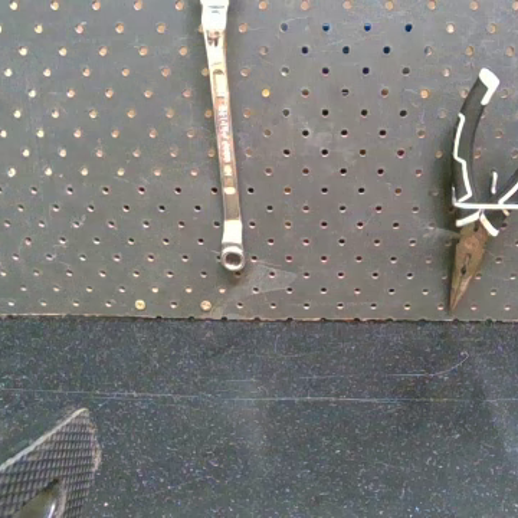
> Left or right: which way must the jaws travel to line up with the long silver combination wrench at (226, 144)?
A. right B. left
B
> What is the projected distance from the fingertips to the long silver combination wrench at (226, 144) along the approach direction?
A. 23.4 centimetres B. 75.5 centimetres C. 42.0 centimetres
A
